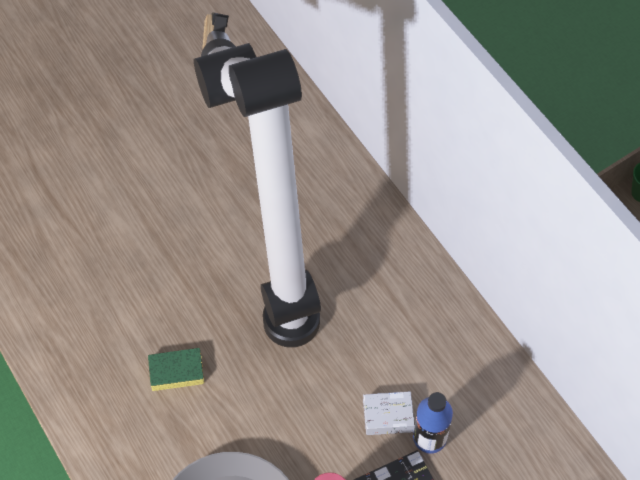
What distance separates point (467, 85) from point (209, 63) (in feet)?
1.343

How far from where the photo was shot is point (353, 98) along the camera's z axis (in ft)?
7.966

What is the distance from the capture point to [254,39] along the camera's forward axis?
2.640m

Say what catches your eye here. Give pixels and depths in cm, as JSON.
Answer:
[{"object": "bottle", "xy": [432, 423], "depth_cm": 206.3}, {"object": "sponge", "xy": [175, 369], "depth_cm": 221.4}]

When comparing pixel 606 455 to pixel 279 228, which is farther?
pixel 606 455

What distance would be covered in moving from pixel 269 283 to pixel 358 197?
1.094 ft

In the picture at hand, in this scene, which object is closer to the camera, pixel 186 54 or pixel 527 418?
pixel 527 418

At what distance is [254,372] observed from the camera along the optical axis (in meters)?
2.241

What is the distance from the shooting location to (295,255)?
2083mm

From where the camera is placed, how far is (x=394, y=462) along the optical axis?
2.140m

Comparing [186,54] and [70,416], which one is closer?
[70,416]

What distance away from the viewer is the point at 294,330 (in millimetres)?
2245

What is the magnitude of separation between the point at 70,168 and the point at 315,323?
603 millimetres

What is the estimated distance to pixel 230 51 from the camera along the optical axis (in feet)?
6.156

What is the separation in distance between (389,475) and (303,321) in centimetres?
31.5

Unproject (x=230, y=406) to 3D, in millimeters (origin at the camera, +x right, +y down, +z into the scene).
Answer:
(-157, 293, 2207)

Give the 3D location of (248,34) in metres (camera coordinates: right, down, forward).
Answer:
(-0.151, -0.433, 2.647)

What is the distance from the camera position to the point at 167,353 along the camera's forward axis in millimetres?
2231
